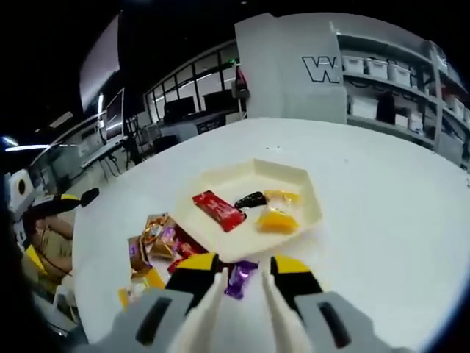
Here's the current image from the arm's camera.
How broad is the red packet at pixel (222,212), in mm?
About 30 millimetres.
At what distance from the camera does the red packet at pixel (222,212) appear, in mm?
About 208 millimetres.
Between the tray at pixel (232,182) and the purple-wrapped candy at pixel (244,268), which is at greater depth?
The tray.
